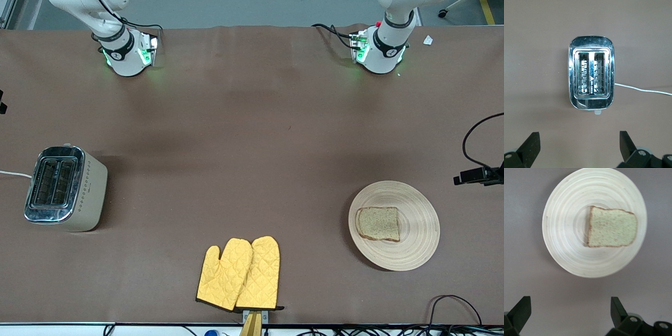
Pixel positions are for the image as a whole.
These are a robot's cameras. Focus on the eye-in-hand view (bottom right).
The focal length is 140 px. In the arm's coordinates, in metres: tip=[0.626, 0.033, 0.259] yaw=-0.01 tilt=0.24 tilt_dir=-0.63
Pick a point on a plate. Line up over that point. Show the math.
Plate: at (567, 238)
Going straight down, the gripper lands at: (559, 257)
Error right in the picture ≈ 0.027 m
Error up in the picture ≈ 0.052 m
Picture right, in the arm's axes = (cos(yaw), sin(yaw)) = (cos(-0.01), sin(-0.01)) = (1.000, -0.010)
Picture up, in the arm's axes = (-sin(yaw), cos(yaw)) = (0.010, 1.000)
Move = error right × picture right + error up × picture up = 0.027 × (1.000, -0.010) + 0.052 × (0.010, 1.000) = (0.028, 0.052) m
Goal = tip + move = (0.626, 0.033) + (0.028, 0.052) = (0.654, 0.085) m
Distance to move = √(0.028² + 0.052²) = 0.059 m
Lined up before the move (within 0.02 m)? 0.059 ≥ 0.02, so no
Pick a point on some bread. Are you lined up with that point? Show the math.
Bread: at (612, 227)
Going straight down, the gripper lands at: (559, 257)
Error right in the picture ≈ 0.158 m
Error up in the picture ≈ 0.080 m
Picture right, in the arm's axes = (cos(yaw), sin(yaw)) = (cos(-0.01), sin(-0.01)) = (1.000, -0.010)
Picture up, in the arm's axes = (-sin(yaw), cos(yaw)) = (0.010, 1.000)
Move = error right × picture right + error up × picture up = 0.158 × (1.000, -0.010) + 0.080 × (0.010, 1.000) = (0.159, 0.078) m
Goal = tip + move = (0.626, 0.033) + (0.159, 0.078) = (0.785, 0.111) m
Distance to move = √(0.159² + 0.078²) = 0.177 m
Lined up (within 0.02 m)? 0.177 ≥ 0.02, so no
